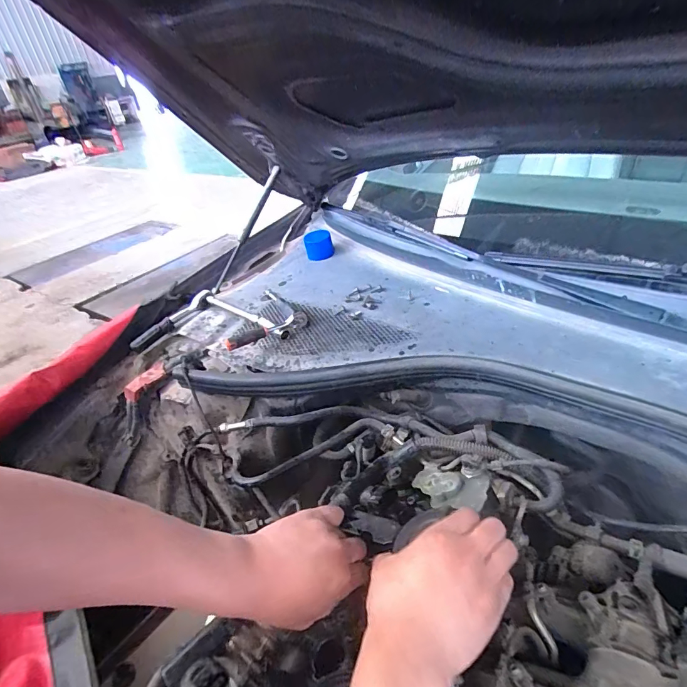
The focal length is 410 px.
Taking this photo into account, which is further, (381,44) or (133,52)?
(133,52)

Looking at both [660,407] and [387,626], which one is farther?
[660,407]

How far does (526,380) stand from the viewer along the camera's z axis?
551 mm

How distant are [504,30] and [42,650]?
851 mm

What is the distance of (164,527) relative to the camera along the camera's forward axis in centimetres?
34.7

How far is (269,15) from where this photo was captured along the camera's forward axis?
0.491m

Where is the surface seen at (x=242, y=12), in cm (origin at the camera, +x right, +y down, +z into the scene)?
(-12.1, -39.6, 49.5)

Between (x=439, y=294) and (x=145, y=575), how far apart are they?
2.003 feet

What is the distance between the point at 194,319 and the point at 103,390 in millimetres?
207

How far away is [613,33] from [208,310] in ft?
2.381

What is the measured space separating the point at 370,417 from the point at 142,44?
670mm

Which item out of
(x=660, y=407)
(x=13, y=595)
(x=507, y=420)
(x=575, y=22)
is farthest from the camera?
(x=507, y=420)

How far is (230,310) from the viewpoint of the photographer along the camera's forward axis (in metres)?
0.827

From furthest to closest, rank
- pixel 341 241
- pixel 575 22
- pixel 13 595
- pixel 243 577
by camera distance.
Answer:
pixel 341 241 > pixel 575 22 > pixel 243 577 > pixel 13 595

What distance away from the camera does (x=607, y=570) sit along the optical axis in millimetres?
476

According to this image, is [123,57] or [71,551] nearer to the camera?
[71,551]

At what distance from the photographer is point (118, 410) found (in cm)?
78.0

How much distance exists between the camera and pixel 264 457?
0.698 metres

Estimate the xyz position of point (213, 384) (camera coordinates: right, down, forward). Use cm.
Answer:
(-21.1, 6.7, 67.1)

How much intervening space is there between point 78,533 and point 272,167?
0.820 metres

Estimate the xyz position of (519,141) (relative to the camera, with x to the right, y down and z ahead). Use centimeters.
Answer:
(27.0, -30.9, 63.2)

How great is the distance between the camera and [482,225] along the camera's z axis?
830mm

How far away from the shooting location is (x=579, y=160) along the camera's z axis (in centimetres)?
168.6
